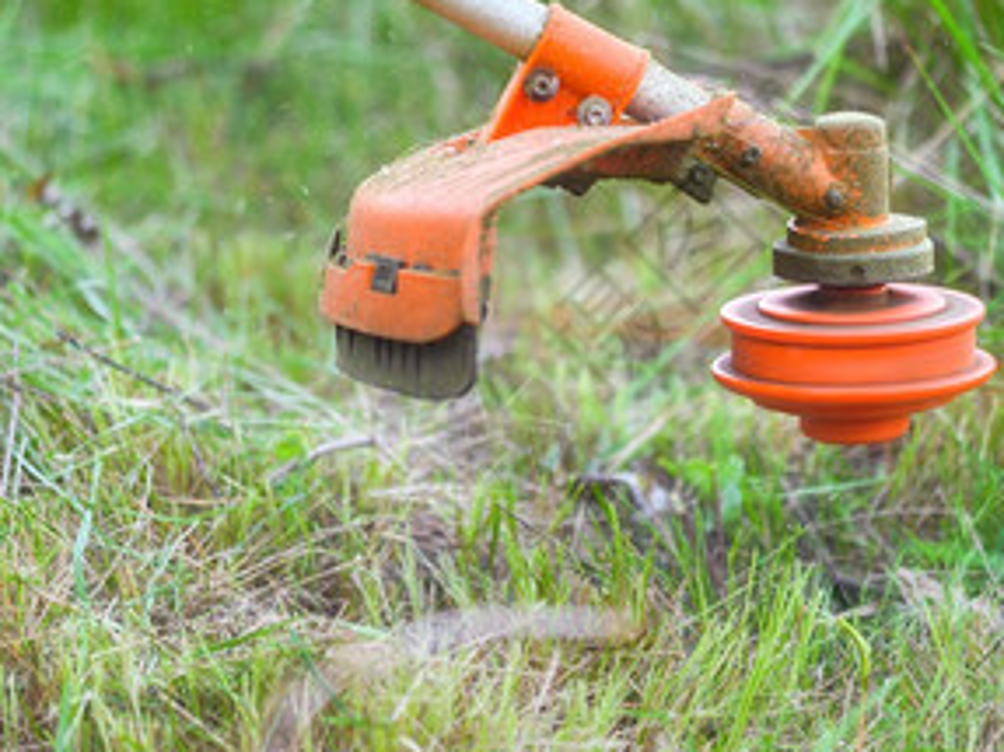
Q: Camera-to-orange spool housing at (855, 355) range?
A: Estimated at 44.2 inches.
Q: What depth does the camera see pixel (848, 421) at?
A: Approximately 45.2 inches.
Q: what's the real distance the orange spool housing at (855, 355) to pixel (848, 421)
A: Approximately 1.6 inches.
Q: Checking: how far is pixel (956, 624) from my camera right now?
A: Roughly 45.1 inches from the viewpoint.
Q: Now find how far pixel (162, 536) is from pixel (956, 624).
A: Around 15.3 inches.
Q: How far away does pixel (162, 536) sit from the point where this was shot?
A: The depth is 47.6 inches.
